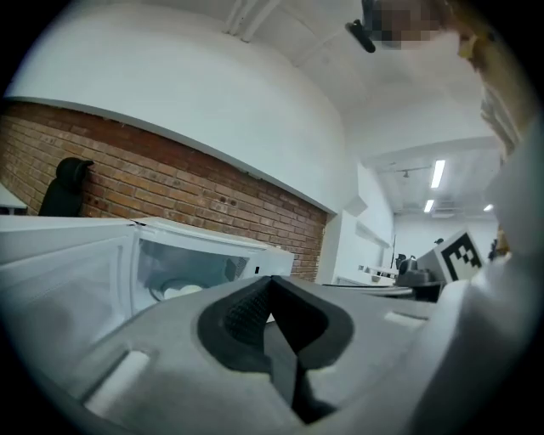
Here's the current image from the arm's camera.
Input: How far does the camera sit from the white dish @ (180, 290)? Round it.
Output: 12 inches
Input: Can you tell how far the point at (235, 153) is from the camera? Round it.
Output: 27 inches
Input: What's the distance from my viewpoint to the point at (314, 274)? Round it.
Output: 52 inches
